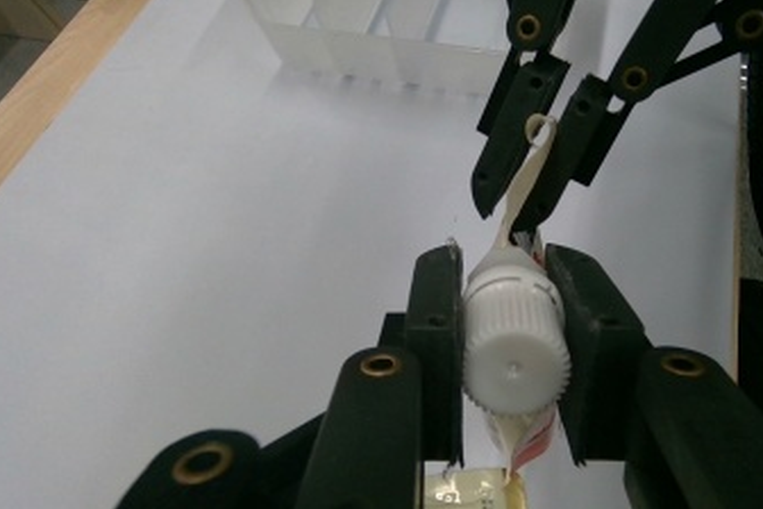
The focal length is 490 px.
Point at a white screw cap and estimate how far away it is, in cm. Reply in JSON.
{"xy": [516, 355], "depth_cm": 8.2}
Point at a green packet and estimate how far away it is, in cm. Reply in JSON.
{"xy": [473, 503], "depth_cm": 23.9}
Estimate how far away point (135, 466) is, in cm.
26.1
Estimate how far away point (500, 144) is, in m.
0.12
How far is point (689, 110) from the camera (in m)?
0.34
